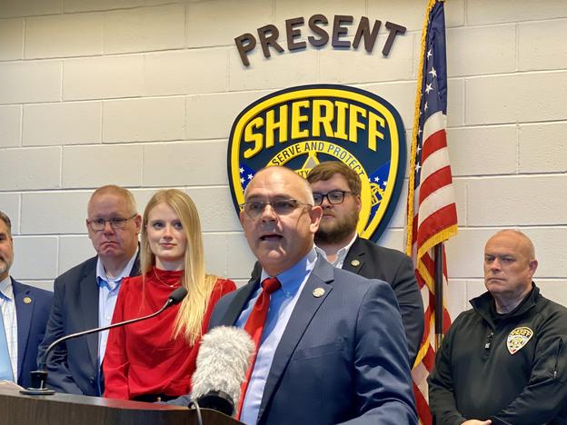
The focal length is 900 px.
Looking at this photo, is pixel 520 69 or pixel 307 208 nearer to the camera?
pixel 307 208

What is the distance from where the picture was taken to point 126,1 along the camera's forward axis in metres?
4.81

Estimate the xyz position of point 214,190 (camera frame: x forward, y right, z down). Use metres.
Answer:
(4.53, -0.35, -0.11)

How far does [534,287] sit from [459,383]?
19.5 inches

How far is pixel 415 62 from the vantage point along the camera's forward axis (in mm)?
4278

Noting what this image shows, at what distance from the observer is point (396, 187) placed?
165 inches

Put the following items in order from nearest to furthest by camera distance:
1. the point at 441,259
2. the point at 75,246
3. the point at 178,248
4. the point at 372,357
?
the point at 372,357 < the point at 178,248 < the point at 441,259 < the point at 75,246

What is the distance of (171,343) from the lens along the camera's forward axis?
10.3ft

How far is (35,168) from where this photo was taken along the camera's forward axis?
4.84m

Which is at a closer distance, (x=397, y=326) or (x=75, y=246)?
(x=397, y=326)

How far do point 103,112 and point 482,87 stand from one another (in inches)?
77.9

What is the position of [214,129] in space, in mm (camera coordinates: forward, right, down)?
(4566, -350, -424)

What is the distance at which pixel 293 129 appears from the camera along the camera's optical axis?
4.38 metres

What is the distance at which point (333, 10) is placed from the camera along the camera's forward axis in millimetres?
4410

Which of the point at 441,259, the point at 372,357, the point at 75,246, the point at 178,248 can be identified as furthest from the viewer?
the point at 75,246

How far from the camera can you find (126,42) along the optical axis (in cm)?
479

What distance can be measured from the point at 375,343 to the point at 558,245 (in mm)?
2172

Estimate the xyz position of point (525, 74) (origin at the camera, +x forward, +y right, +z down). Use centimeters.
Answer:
(412, 111, -63)

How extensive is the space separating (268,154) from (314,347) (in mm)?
2361

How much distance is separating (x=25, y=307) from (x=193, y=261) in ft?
3.56

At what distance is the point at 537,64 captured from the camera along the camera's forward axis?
4.11 m

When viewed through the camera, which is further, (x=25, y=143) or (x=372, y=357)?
(x=25, y=143)

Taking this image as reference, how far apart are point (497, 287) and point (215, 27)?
2016mm
